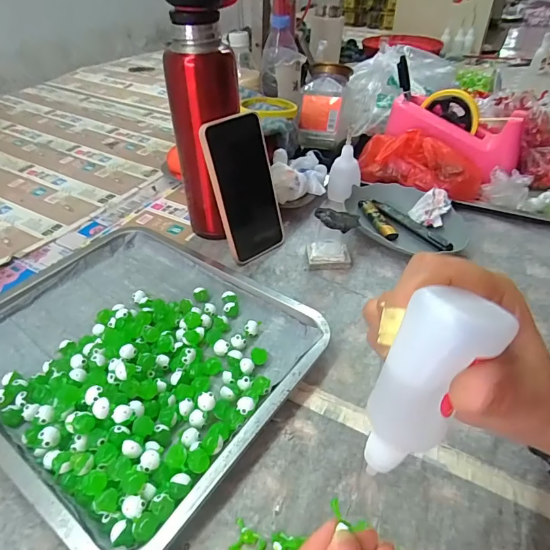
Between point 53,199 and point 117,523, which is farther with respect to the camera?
point 53,199

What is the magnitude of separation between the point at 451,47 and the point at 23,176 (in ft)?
3.794

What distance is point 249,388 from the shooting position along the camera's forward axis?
1.135ft

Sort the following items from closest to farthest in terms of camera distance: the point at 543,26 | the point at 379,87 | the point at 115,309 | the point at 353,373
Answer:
the point at 353,373 < the point at 115,309 < the point at 379,87 < the point at 543,26

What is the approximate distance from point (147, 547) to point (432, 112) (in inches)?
25.00

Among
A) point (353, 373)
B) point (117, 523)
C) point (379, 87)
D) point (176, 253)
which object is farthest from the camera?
point (379, 87)

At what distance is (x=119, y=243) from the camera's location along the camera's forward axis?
506mm

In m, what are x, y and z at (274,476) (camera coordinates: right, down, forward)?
(0.000, 0.150, 0.303)

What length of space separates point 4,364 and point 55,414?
4.15 inches

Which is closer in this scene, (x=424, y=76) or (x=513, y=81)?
(x=424, y=76)

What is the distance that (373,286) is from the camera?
459 millimetres

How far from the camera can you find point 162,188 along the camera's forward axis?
2.084 ft

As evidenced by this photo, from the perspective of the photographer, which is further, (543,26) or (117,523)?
(543,26)

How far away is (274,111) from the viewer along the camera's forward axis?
61.7cm

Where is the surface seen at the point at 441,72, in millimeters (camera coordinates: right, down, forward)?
(286, -348, 699)

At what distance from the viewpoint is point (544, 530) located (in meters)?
0.272

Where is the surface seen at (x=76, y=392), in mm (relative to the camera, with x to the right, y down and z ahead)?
(-162, 96, 332)

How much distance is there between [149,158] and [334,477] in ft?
2.006

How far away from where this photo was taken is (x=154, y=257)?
49.9 cm

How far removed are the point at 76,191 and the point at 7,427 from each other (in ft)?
1.309

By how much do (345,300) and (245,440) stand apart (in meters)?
0.197

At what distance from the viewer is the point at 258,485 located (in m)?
0.299

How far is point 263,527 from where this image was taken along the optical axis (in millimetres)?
279
